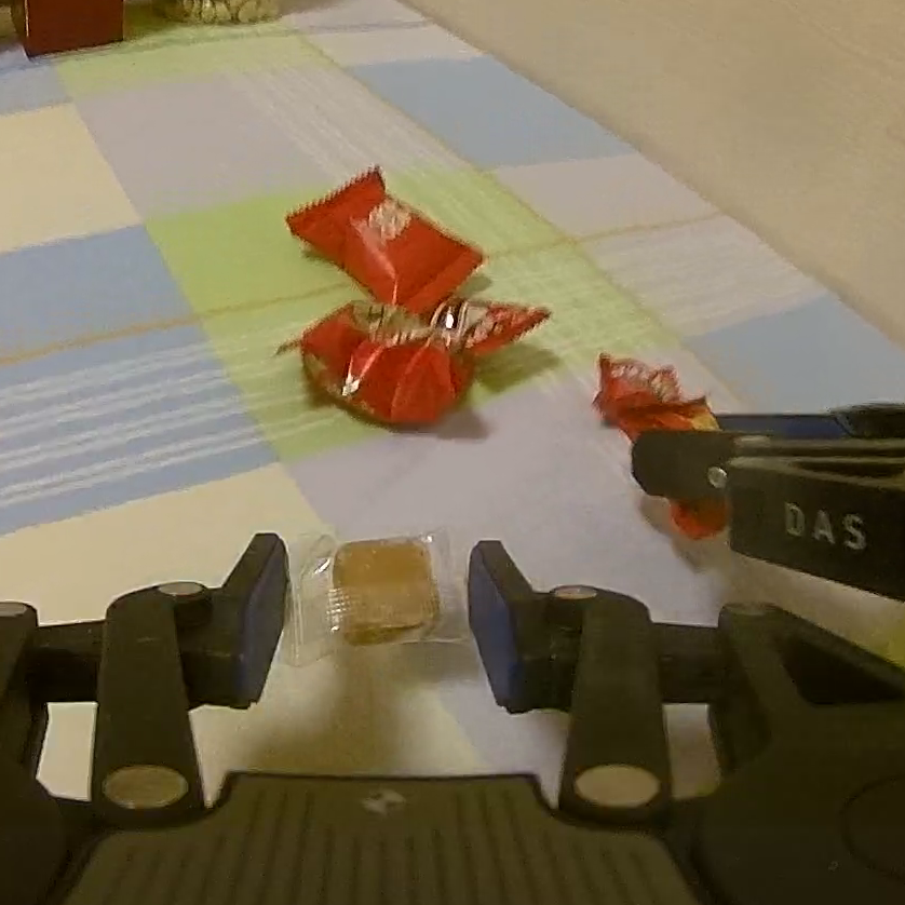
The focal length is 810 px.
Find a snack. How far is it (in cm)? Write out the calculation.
Position in the image: (405, 259)
Endpoints: (353, 279), (410, 208)
Size in the image = √((410 - 353)² + (279 - 208)²) = 91 px
Actual size ≈ 3.5 cm
Depth = focal length × actual size / size in the image = 810 × 3.5 / 91 = 31.2 cm
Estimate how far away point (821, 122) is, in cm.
35.0
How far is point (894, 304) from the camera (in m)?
0.34
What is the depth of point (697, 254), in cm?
37.3
